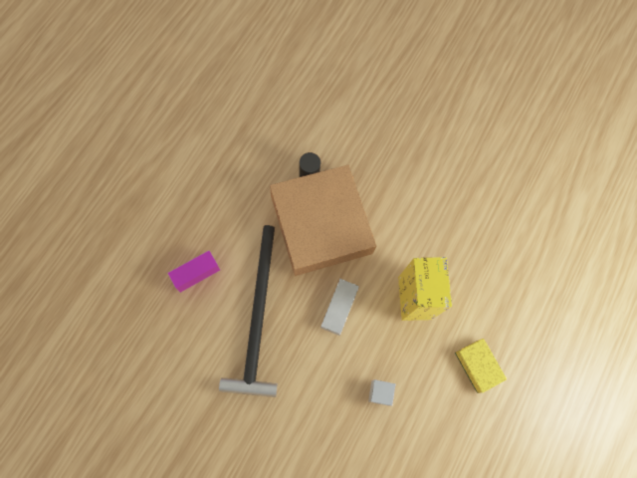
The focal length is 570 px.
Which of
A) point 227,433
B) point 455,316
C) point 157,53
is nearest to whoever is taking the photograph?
point 227,433

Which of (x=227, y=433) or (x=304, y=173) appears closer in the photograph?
(x=227, y=433)

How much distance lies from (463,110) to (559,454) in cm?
76.0

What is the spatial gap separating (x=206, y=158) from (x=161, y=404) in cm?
52.4

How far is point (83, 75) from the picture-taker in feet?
4.255

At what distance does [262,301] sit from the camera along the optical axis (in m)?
1.141

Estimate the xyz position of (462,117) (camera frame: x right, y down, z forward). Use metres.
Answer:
(0.332, -0.281, 1.308)

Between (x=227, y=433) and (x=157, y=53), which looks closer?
(x=227, y=433)

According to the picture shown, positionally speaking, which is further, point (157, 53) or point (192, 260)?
point (157, 53)

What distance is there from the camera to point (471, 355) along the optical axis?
111.9 cm

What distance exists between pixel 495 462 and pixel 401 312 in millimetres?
336

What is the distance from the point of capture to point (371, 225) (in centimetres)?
122.3

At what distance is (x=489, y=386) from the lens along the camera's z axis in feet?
3.619

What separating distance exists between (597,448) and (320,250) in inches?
26.25

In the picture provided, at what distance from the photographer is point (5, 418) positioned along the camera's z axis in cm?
108.0

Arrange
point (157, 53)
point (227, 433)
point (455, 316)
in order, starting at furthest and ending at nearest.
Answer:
point (157, 53) > point (455, 316) > point (227, 433)

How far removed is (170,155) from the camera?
1249 millimetres

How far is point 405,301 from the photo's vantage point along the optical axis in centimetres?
112.1

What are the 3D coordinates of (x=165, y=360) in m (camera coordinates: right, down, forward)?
(-0.303, 0.242, 1.123)

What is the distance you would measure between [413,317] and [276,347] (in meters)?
0.281

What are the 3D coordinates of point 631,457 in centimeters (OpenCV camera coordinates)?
(61.2, 42.7, 110.8)

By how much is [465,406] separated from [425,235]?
14.12 inches

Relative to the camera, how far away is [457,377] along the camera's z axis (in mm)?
1138
